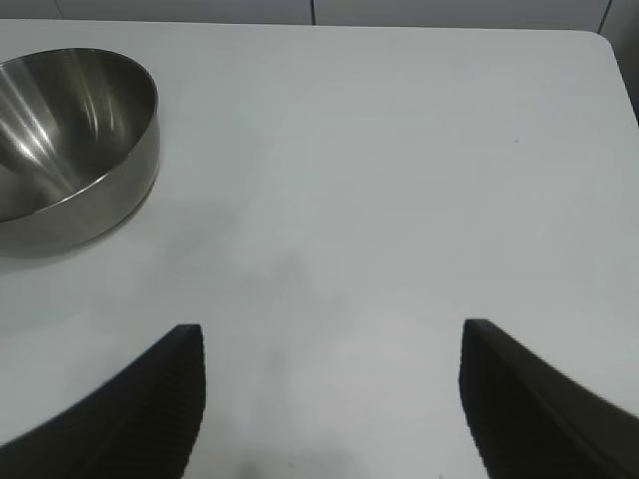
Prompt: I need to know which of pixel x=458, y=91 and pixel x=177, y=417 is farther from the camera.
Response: pixel x=458, y=91

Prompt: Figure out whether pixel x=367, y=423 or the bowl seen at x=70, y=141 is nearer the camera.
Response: pixel x=367, y=423

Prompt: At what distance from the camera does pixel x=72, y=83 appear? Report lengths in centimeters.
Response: 41

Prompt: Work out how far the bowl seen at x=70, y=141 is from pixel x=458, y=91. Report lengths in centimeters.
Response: 35

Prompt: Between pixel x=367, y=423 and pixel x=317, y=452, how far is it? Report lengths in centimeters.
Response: 3

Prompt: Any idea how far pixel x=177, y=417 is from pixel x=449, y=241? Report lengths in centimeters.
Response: 29

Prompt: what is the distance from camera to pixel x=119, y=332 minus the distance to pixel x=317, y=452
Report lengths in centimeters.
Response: 5

